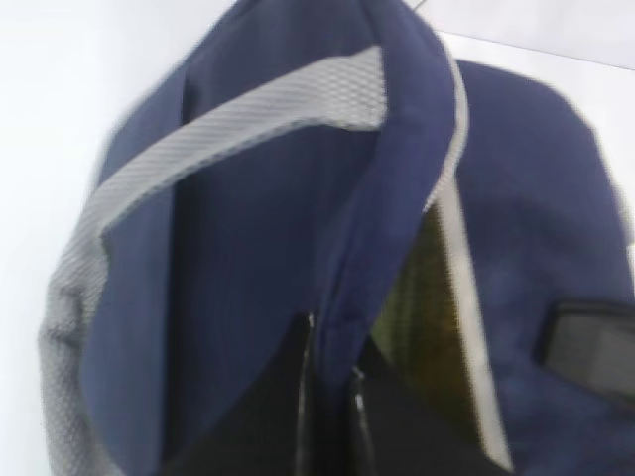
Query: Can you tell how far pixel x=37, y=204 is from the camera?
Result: approximately 29.1 centimetres
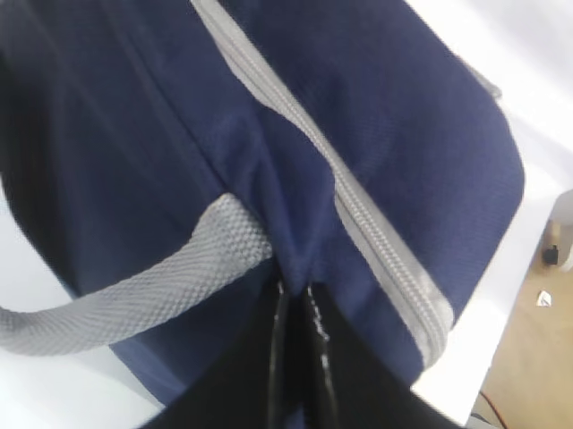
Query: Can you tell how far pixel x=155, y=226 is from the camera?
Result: approximately 13.9 centimetres
